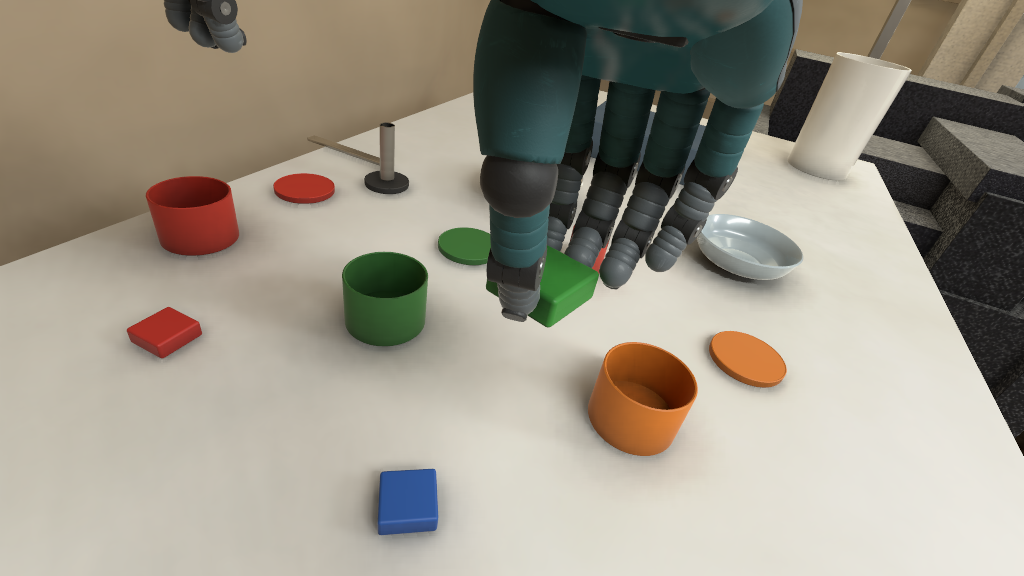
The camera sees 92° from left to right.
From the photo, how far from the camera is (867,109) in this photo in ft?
2.836

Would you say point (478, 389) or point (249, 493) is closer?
point (249, 493)

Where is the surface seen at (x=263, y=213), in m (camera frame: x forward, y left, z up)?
(0.548, 0.273, 0.082)

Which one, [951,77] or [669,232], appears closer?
[669,232]

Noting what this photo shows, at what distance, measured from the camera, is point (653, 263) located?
0.197 m

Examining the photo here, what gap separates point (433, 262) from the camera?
521 millimetres

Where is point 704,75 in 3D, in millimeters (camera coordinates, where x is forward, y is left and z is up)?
(134, -52, 57)

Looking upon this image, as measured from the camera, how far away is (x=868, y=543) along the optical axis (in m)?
0.331

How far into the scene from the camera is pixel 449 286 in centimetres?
49.1

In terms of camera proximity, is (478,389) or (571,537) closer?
(571,537)

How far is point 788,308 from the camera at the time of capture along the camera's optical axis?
0.553m

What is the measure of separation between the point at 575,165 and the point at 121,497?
0.309 meters

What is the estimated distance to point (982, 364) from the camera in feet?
4.229

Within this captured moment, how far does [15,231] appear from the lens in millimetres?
647

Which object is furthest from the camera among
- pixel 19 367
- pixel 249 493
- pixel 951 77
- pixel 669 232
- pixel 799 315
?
pixel 951 77

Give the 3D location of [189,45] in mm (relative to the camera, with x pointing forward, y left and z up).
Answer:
(762, 492, 370)

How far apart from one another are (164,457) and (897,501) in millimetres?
498

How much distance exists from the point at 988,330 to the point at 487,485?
1.518 metres

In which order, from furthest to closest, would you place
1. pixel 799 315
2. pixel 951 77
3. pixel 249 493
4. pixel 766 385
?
pixel 951 77, pixel 799 315, pixel 766 385, pixel 249 493

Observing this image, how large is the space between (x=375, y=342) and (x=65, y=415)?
198 mm

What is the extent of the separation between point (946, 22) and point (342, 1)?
2.565 metres

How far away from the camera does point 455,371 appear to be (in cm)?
40.0

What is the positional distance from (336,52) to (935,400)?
1.120 meters
